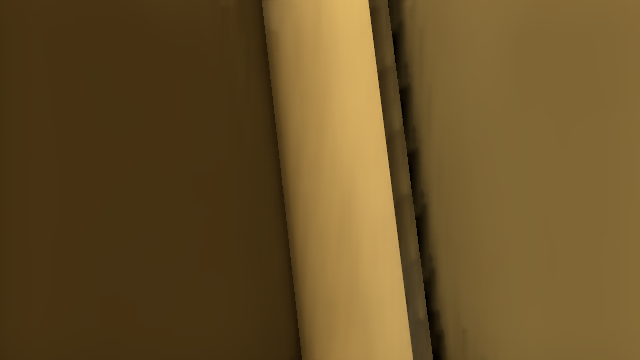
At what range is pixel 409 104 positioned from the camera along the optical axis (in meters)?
0.34

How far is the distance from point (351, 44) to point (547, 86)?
24.8cm

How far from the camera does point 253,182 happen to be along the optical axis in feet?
0.79

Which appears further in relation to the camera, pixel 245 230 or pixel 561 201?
pixel 245 230

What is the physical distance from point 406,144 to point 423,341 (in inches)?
9.49

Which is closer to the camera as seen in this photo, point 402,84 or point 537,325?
point 537,325

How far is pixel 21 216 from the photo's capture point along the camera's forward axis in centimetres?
8.1

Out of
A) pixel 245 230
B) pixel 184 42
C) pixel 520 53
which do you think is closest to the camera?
pixel 520 53

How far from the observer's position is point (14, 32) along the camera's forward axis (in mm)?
84

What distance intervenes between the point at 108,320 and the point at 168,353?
35 millimetres

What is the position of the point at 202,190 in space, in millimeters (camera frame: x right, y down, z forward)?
(-59, 5, 168)

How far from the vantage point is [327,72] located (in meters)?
0.31

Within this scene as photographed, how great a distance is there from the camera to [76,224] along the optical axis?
3.75 inches

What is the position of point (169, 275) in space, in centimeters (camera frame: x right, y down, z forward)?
(-6.0, 3.8, 13.4)

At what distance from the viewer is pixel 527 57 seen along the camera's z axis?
92 mm

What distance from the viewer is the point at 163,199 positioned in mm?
136

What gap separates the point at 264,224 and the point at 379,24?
1.018 feet

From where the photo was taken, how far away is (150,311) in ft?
0.40

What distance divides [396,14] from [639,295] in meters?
0.35

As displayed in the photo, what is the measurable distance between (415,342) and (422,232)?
0.494ft

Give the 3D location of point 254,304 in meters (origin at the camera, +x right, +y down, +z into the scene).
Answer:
(-0.042, 0.080, 0.215)

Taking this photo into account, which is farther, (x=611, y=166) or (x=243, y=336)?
(x=243, y=336)

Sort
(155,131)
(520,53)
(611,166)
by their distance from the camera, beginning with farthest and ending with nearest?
1. (155,131)
2. (520,53)
3. (611,166)
